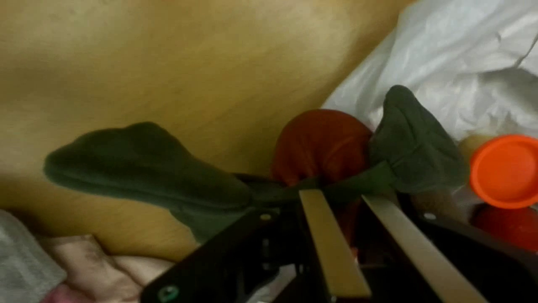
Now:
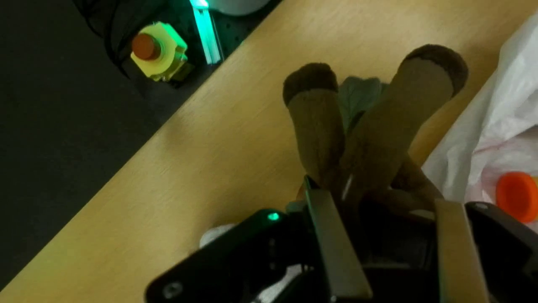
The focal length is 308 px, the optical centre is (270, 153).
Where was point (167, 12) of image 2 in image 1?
out of view
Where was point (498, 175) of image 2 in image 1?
hidden
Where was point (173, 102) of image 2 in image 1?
out of view
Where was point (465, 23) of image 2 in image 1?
out of view
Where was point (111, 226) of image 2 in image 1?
out of view
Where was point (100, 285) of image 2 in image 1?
out of view
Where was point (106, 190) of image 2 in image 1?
out of view
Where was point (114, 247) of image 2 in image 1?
out of view
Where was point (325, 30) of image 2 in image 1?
out of view
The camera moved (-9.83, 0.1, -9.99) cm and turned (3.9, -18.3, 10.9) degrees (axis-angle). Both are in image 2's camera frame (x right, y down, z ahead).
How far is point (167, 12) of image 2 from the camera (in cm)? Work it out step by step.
Match in image 1: out of view, so can't triangulate
Depth ≈ 55.9 cm
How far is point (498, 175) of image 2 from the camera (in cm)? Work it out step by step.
Match in image 1: hidden, so can't triangulate
Depth ≈ 32.2 cm
